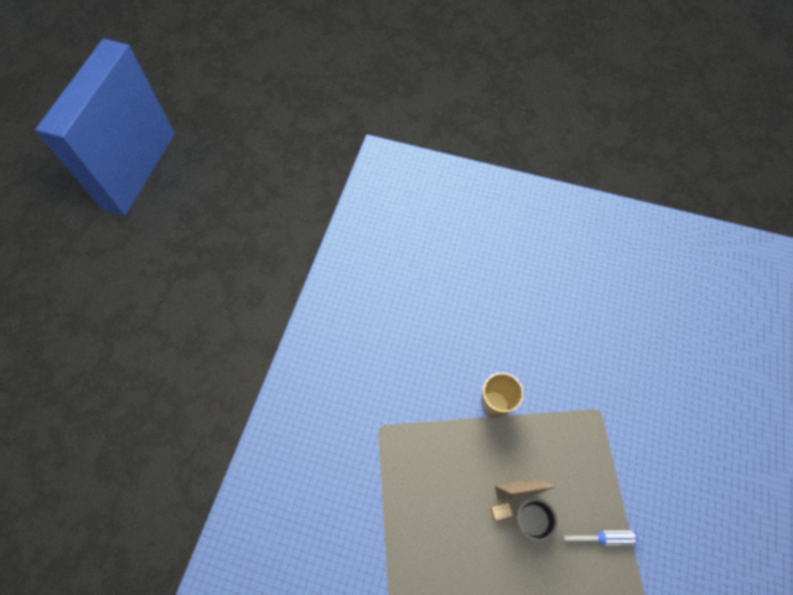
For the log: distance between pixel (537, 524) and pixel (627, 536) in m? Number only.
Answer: 0.129
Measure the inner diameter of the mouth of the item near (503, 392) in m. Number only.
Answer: 0.057
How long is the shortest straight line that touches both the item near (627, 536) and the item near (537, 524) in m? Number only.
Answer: 0.018
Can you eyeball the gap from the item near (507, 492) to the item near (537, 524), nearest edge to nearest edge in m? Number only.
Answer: 0.006
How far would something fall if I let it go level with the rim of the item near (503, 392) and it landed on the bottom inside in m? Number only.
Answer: 0.079
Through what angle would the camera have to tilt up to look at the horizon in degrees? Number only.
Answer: 65
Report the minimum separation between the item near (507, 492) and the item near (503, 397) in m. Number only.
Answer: 0.100
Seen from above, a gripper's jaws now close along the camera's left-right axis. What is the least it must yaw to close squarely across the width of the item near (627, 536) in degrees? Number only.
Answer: 89
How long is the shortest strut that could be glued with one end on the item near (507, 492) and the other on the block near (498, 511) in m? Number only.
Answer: 0.007
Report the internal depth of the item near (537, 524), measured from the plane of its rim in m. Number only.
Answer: 0.023
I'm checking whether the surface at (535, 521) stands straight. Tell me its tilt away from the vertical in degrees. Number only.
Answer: 90
